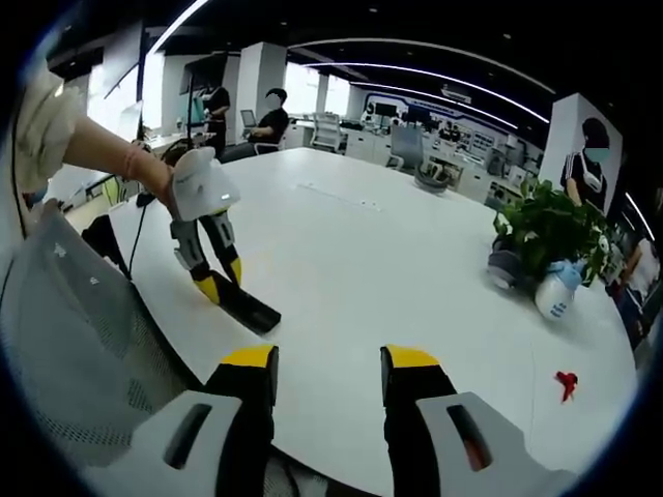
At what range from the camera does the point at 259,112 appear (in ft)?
11.039

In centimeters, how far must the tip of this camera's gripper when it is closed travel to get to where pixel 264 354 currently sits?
5.4

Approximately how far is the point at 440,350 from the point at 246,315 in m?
0.281

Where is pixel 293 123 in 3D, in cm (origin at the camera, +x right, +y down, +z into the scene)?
(-59.6, -206.4, 314.8)

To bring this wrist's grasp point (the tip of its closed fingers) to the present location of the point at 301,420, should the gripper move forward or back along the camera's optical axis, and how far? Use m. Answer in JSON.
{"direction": "forward", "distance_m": 0.047}

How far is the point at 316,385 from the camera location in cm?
21.2

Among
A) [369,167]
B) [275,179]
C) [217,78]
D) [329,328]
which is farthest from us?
[217,78]

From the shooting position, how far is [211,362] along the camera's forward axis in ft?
0.687

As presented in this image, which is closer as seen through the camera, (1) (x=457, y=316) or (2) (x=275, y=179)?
(1) (x=457, y=316)

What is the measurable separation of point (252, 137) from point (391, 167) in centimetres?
156.8

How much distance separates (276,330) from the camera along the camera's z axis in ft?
0.881

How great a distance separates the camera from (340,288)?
1.141 ft

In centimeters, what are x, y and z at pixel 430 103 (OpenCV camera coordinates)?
(268.2, -386.7, 437.4)

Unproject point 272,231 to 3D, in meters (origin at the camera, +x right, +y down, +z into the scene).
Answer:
(-0.124, -0.037, 0.464)

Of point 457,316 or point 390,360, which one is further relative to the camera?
point 457,316

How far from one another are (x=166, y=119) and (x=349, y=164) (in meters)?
3.976

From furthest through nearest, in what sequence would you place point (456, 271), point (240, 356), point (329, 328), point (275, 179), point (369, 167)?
1. point (369, 167)
2. point (275, 179)
3. point (456, 271)
4. point (329, 328)
5. point (240, 356)

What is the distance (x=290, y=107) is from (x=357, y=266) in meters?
5.197

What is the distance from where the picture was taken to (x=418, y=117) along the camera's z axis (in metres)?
4.390

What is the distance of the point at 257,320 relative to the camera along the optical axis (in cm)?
26.8

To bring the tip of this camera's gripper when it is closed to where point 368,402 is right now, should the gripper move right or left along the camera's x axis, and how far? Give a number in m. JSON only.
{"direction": "right", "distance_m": 0.033}

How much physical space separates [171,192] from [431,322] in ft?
1.328

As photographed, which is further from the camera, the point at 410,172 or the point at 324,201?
the point at 410,172

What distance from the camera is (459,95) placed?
3697mm

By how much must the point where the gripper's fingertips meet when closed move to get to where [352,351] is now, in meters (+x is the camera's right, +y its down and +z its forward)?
(0.018, 0.078, 0.128)

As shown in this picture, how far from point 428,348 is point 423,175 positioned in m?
0.842

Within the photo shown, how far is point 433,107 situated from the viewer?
14.402 ft
